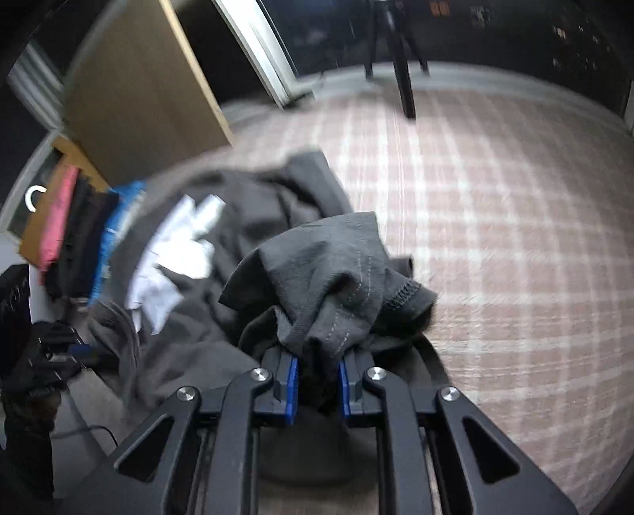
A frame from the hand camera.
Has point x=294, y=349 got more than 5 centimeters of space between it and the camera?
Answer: yes
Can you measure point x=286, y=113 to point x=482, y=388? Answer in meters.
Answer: Point x=286, y=113 and point x=482, y=388 are 0.503 meters apart.
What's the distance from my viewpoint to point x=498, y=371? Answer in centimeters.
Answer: From the lens, point x=498, y=371 is about 14.8 centimeters away.
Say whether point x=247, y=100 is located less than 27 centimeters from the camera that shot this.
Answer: no
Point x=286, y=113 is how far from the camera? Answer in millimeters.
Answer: Looking through the camera, point x=286, y=113 is about 399 millimeters away.
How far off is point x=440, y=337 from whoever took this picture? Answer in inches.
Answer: The estimated depth of point x=440, y=337 from the camera is 7.1 inches.
